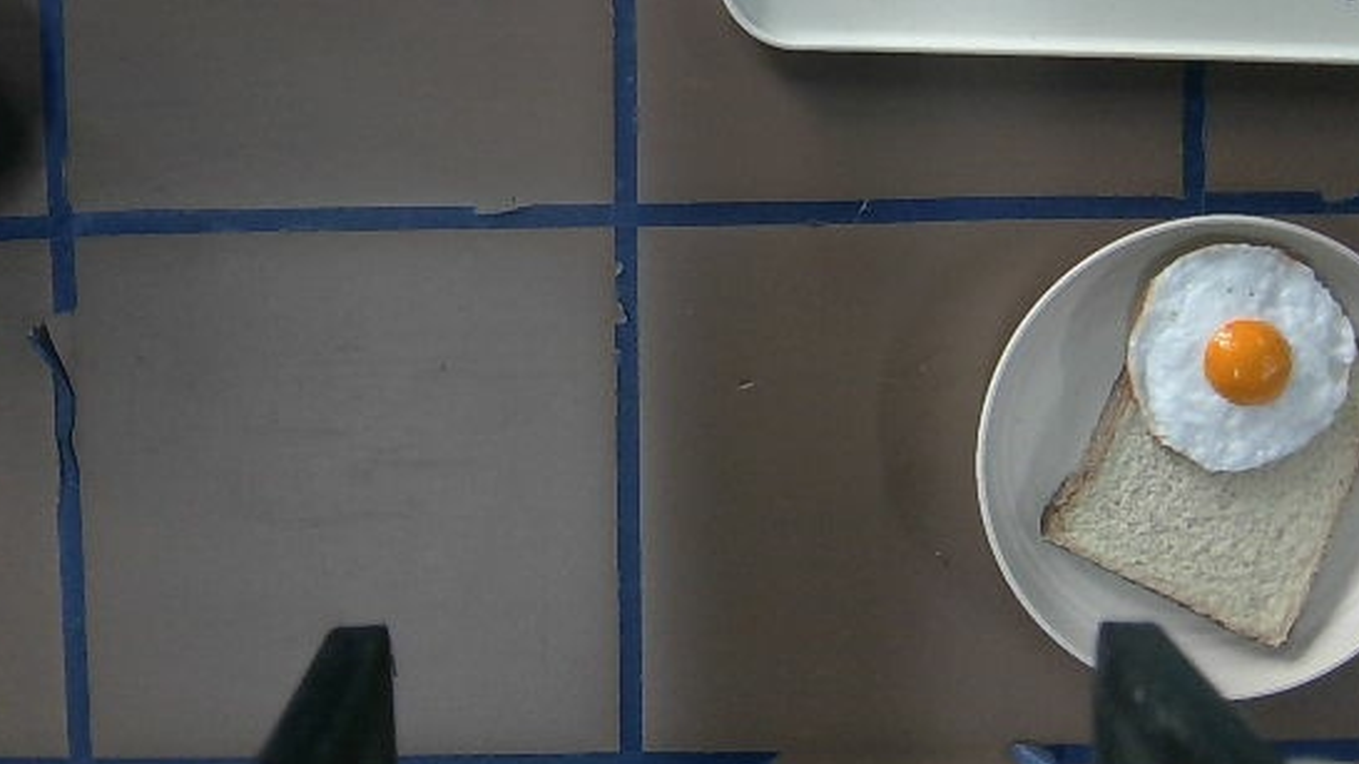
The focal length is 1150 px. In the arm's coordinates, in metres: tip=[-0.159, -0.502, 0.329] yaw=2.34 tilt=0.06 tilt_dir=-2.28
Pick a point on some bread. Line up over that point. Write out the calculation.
Bread: at (1230, 546)
Where the gripper would land: (679, 341)
Error right in the picture ≈ 0.228 m
Error up in the picture ≈ -0.085 m
Picture right, in the arm's axes = (cos(yaw), sin(yaw)) = (cos(2.34), sin(2.34)) = (-0.696, 0.718)
Picture up, in the arm's axes = (-sin(yaw), cos(yaw)) = (-0.718, -0.696)
Move = error right * picture right + error up * picture up = 0.228 * (-0.696, 0.718) + (-0.085) * (-0.718, -0.696) = (-0.098, 0.223) m
Goal = tip + move = (-0.159, -0.502) + (-0.098, 0.223) = (-0.257, -0.279) m
Distance to move = sqrt((-0.098)^2 + 0.223^2) = 0.244 m
Lined up already (within 0.02 m)? 0.244 >= 0.02, so no
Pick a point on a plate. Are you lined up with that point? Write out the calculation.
Plate: at (1061, 362)
Where the gripper would land: (679, 341)
Error right in the picture ≈ 0.161 m
Error up in the picture ≈ -0.010 m
Picture right, in the arm's axes = (cos(yaw), sin(yaw)) = (cos(2.34), sin(2.34)) = (-0.696, 0.718)
Picture up, in the arm's axes = (-sin(yaw), cos(yaw)) = (-0.718, -0.696)
Move = error right * picture right + error up * picture up = 0.161 * (-0.696, 0.718) + (-0.010) * (-0.718, -0.696) = (-0.105, 0.123) m
Goal = tip + move = (-0.159, -0.502) + (-0.105, 0.123) = (-0.264, -0.379) m
Distance to move = sqrt((-0.105)^2 + 0.123^2) = 0.162 m
Lined up (within 0.02 m)? 0.162 >= 0.02, so no
